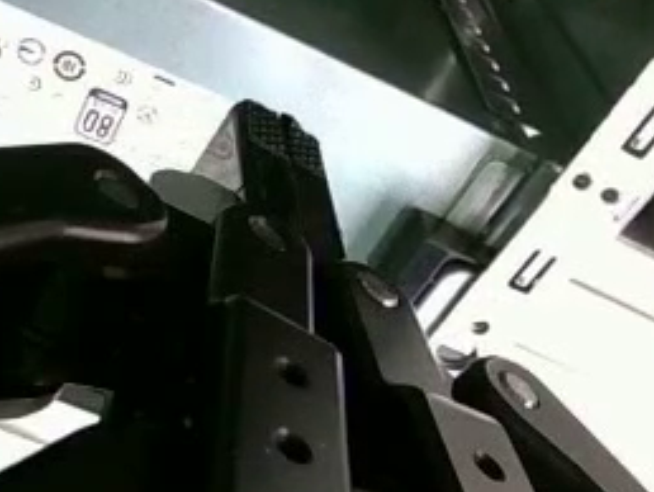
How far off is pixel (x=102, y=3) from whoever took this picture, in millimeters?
The depth is 195 mm.

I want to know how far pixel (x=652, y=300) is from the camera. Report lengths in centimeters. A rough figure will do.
The camera is 45 cm from pixel (x=652, y=300).

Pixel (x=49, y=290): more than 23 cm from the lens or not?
no

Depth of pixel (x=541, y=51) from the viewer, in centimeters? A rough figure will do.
It's 27 cm away.

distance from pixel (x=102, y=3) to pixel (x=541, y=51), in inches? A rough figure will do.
Just about 5 in.

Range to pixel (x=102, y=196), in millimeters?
Around 110 mm.

